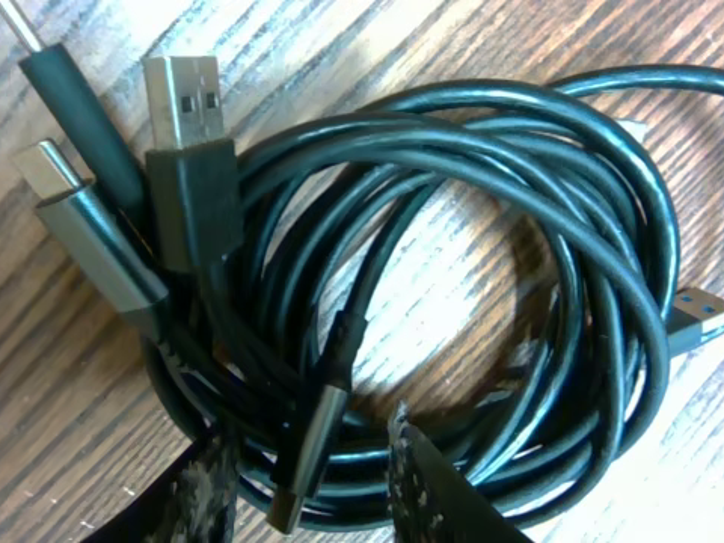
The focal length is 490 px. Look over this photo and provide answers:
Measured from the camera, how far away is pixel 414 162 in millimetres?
87

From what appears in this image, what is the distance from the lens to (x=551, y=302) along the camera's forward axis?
0.131 meters

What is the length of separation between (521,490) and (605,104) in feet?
0.308

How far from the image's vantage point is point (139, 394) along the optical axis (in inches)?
4.19

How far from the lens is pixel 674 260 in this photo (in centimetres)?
10.3

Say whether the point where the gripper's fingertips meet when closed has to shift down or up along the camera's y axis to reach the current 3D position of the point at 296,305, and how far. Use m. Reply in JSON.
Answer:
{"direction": "up", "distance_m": 0.027}

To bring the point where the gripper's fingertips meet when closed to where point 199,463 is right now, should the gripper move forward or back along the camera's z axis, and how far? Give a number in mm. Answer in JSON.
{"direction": "back", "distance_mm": 24}

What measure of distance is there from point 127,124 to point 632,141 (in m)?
0.097

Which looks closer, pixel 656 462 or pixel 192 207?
pixel 192 207

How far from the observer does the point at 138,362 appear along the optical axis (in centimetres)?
10.5

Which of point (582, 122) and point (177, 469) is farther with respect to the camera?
point (582, 122)

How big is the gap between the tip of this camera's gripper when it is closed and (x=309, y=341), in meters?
0.022

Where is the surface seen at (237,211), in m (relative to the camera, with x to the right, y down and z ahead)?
(-0.020, -0.010, 0.078)

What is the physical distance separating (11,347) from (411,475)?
0.085 meters

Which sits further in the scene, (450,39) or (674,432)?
(674,432)

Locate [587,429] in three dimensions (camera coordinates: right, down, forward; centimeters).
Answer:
(5.2, 3.7, 11.8)

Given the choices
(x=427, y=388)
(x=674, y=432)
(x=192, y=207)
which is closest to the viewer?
(x=192, y=207)

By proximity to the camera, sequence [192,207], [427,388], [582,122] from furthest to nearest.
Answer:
[427,388] → [582,122] → [192,207]

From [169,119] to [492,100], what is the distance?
0.060 meters

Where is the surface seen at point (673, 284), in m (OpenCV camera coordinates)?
(0.064, 0.003, 0.105)

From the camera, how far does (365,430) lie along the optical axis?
11.9 cm

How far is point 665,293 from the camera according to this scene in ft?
0.347

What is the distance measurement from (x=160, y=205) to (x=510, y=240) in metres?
0.085

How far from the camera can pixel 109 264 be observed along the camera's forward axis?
0.227 ft

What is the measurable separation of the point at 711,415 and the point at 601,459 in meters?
0.066

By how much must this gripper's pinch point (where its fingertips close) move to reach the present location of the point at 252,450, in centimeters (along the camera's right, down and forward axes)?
(-1.5, 0.5, 0.9)

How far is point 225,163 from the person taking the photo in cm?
7.3
